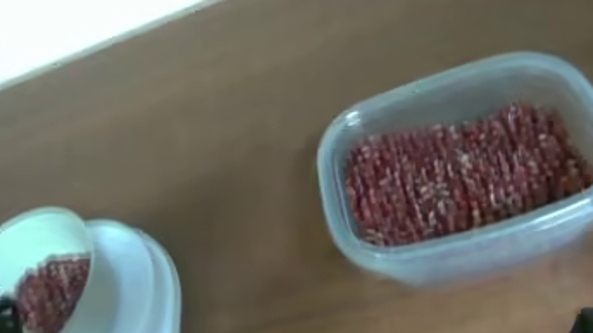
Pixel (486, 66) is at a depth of 33.7 centimeters.
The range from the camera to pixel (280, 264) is 40.1 centimeters.
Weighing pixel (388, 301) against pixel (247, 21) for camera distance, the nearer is pixel (388, 301).
